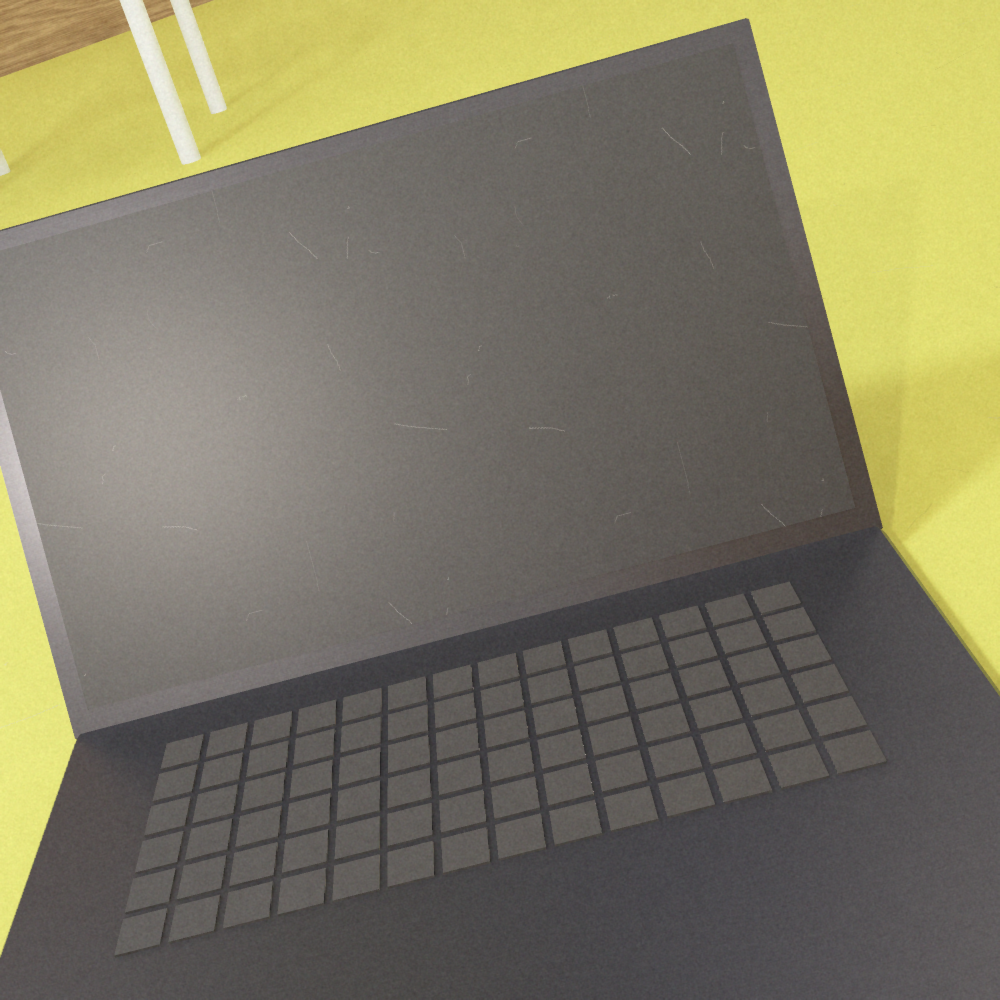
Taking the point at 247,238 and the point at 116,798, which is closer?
the point at 116,798

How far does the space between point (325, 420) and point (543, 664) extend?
0.457ft

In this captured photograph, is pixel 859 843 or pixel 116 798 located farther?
pixel 116 798

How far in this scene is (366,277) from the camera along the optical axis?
526 millimetres

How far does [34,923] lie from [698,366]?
33.2 cm

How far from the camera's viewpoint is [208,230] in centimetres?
52.8

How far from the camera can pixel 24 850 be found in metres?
0.497

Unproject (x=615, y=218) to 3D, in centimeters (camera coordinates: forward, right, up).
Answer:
(52.0, 4.8, 11.8)

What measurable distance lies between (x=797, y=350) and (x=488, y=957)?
0.277 meters

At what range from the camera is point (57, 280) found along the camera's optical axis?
53.1 cm

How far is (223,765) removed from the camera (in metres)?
0.490

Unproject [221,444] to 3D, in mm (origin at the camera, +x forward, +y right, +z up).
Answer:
(530, -119, 24)

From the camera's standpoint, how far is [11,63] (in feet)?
12.564

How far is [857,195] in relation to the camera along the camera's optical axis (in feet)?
2.994

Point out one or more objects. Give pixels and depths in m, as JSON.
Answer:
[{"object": "laptop", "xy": [482, 577], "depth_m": 0.527}]

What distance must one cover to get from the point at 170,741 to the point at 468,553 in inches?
5.75

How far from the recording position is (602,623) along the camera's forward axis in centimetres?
50.9

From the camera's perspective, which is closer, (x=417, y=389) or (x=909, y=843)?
(x=909, y=843)
